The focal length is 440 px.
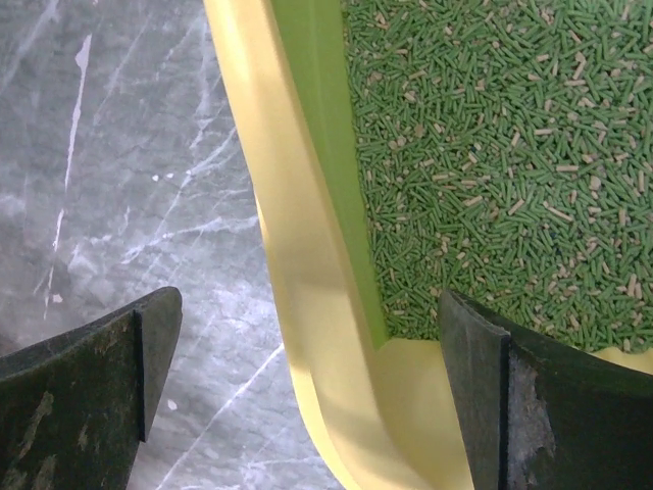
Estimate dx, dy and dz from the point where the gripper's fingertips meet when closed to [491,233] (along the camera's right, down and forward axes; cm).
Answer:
(7.5, -2.3, 3.6)

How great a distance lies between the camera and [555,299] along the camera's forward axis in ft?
0.596

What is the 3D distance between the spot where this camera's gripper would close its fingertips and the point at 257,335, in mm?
120

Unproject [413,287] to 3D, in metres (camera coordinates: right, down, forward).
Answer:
(0.040, 0.019, 0.203)

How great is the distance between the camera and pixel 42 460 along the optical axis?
0.253ft

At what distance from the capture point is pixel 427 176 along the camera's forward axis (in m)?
0.196

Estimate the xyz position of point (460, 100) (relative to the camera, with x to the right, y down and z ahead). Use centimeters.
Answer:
(5.7, -6.1, 18.6)

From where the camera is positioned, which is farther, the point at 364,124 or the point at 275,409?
the point at 275,409

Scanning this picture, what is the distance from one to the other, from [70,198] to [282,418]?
19.8 centimetres

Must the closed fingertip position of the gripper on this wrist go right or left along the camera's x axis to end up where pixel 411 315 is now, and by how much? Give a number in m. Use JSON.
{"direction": "right", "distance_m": 0.045}

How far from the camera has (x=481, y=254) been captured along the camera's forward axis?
0.619 feet

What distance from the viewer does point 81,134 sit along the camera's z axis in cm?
28.2

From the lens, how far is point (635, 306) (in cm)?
17.4

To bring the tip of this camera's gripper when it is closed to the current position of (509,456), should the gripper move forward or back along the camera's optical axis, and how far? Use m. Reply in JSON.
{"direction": "back", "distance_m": 0.058}

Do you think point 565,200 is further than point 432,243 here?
No

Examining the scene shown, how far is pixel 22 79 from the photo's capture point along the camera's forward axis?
29.2 centimetres

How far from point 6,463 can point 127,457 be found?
0.046 metres

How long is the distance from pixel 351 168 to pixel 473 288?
7.5 cm

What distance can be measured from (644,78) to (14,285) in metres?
0.391

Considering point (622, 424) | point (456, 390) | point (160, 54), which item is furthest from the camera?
point (160, 54)

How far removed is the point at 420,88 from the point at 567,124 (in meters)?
0.061

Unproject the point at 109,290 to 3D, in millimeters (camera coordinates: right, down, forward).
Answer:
(-143, 30, 291)

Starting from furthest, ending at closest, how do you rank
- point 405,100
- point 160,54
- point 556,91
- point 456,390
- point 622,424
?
1. point 160,54
2. point 405,100
3. point 556,91
4. point 456,390
5. point 622,424

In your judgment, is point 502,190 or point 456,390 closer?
point 456,390

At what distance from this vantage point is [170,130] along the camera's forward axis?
260 mm

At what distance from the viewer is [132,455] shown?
11.4cm
